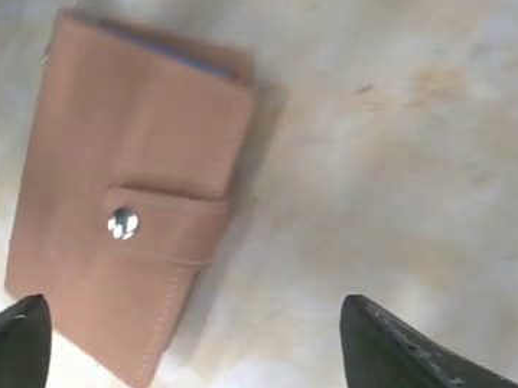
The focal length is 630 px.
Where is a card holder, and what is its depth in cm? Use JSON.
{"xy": [146, 97], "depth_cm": 18.7}
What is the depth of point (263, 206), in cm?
19.8
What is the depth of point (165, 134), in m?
0.19
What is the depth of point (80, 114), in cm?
20.1
